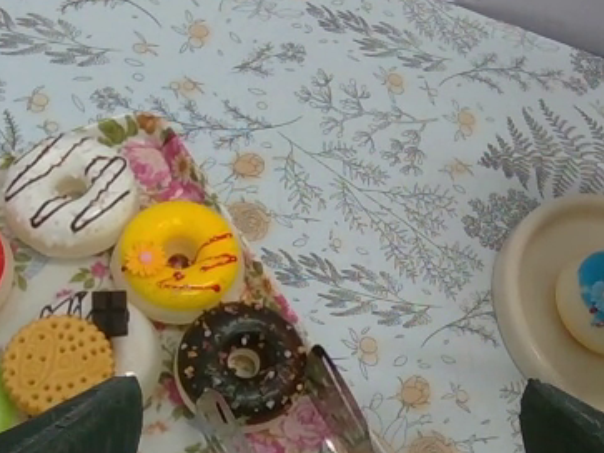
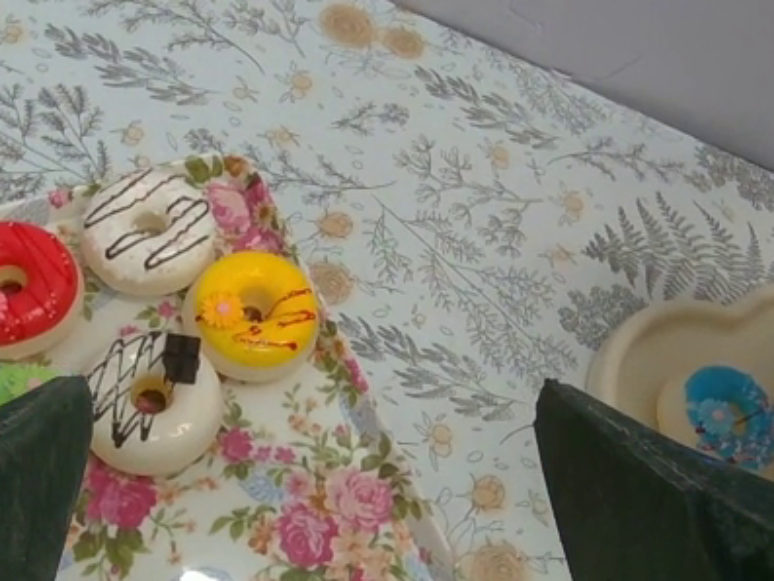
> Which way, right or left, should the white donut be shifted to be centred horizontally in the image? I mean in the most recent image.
right
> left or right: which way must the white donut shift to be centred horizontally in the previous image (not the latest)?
right
